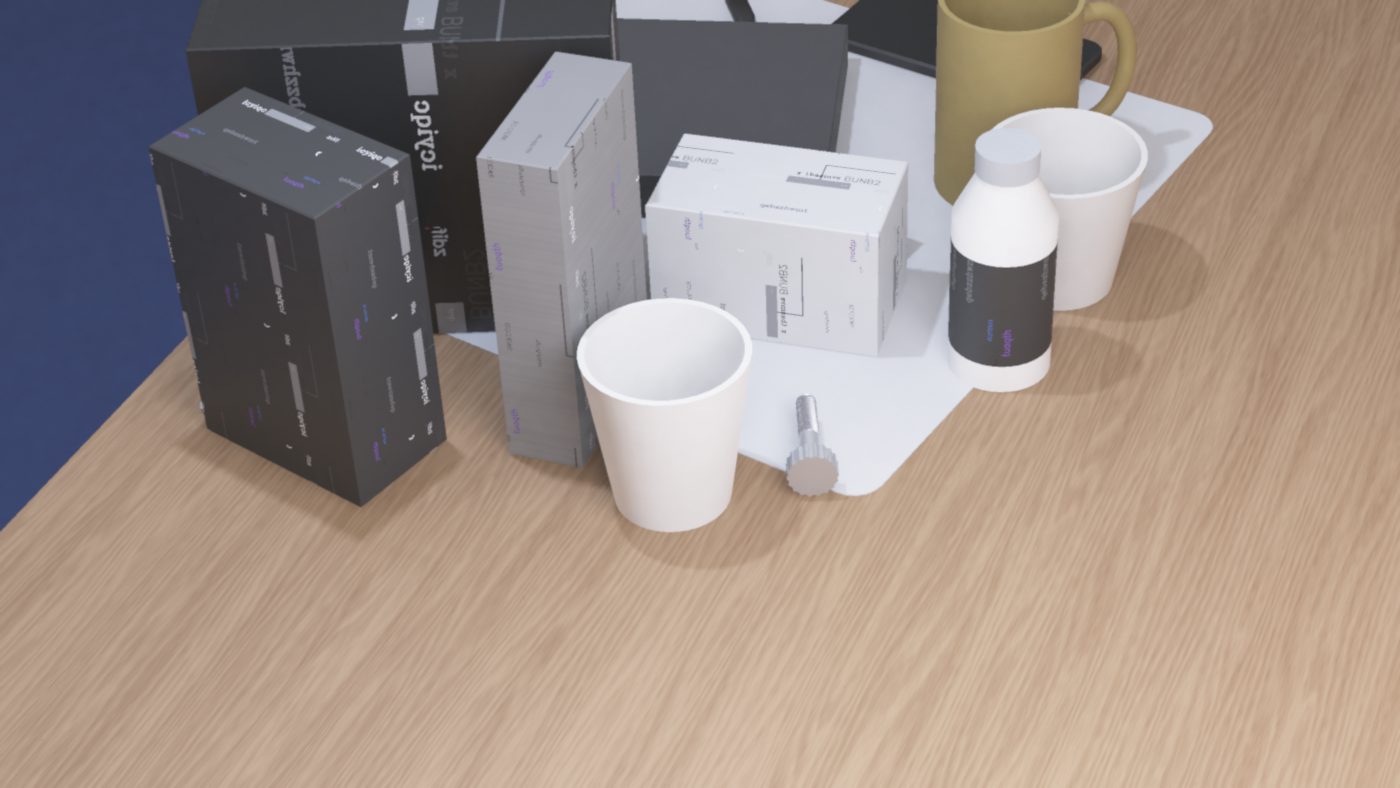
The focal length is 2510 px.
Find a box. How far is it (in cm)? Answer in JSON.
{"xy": [303, 292], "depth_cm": 109.4}
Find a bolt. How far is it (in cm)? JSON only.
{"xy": [811, 456], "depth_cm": 114.0}
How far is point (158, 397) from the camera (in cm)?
123.2
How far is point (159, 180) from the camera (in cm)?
111.8
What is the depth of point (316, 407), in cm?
113.8
